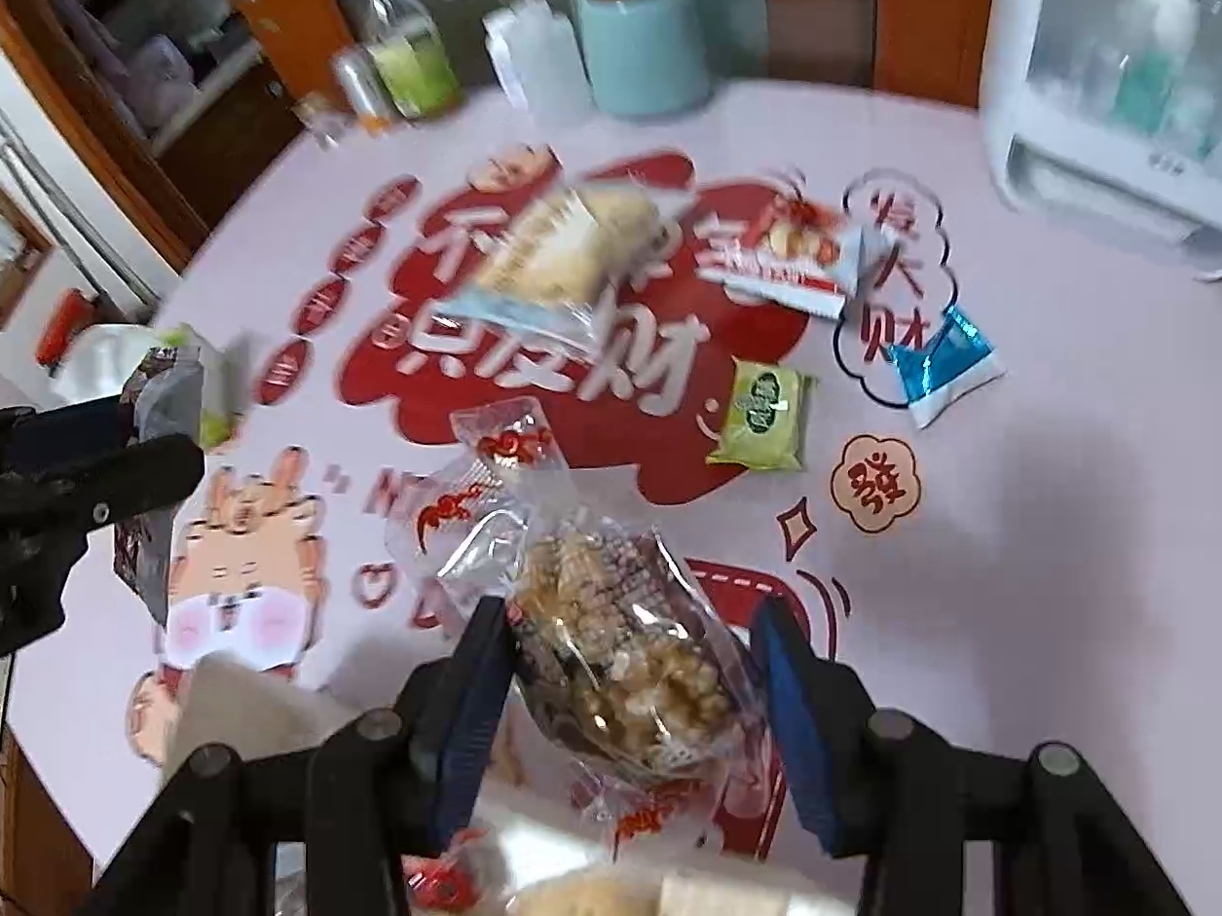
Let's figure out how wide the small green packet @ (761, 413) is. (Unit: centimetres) 4.1 centimetres
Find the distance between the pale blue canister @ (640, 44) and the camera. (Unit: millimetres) 411 millimetres
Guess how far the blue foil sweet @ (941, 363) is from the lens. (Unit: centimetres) 29.5 centimetres
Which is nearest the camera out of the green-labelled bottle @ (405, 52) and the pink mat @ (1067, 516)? the pink mat
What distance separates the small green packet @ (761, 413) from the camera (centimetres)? 31.0 centimetres
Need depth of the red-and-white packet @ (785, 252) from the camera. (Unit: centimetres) 31.6 centimetres
